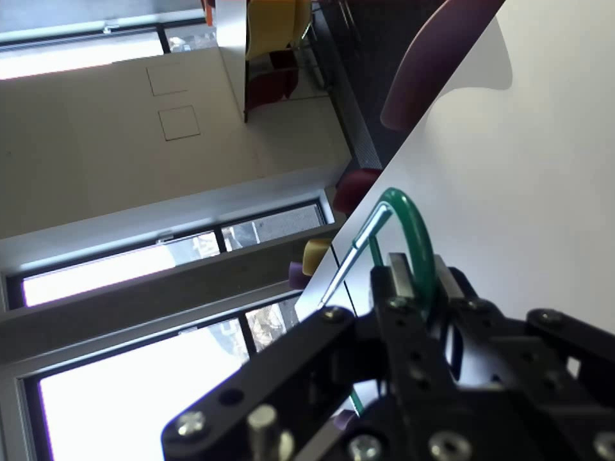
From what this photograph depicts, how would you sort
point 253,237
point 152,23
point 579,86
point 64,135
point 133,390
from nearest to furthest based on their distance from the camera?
point 579,86 < point 64,135 < point 133,390 < point 253,237 < point 152,23

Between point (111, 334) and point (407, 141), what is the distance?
9.839 feet

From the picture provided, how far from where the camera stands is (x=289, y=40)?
98.30 inches

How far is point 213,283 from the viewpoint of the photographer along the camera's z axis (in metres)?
3.480

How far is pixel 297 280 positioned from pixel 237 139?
120.5cm

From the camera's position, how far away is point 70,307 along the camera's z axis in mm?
3255

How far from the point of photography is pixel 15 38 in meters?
4.104

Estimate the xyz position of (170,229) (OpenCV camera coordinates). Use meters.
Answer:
(-1.133, -0.008, 3.701)

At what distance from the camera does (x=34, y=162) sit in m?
3.018

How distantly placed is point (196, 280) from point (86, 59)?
96.47 inches

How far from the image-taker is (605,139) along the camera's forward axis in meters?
0.553

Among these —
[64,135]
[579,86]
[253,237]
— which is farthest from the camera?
[253,237]

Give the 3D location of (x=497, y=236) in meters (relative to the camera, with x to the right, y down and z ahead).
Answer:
(0.360, 0.012, 0.816)

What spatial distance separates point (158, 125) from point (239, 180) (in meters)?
0.705

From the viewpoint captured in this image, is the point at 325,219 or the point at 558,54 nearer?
the point at 558,54

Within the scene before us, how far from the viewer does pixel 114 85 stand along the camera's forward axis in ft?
10.702

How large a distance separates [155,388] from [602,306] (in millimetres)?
3502

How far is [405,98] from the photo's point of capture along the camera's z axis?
38.74 inches

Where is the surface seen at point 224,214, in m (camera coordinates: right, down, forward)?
(-0.702, -0.134, 3.764)

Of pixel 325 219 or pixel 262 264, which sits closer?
pixel 262 264

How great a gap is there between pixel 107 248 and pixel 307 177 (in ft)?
5.705

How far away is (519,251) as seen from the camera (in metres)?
0.767

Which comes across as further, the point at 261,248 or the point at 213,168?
the point at 261,248
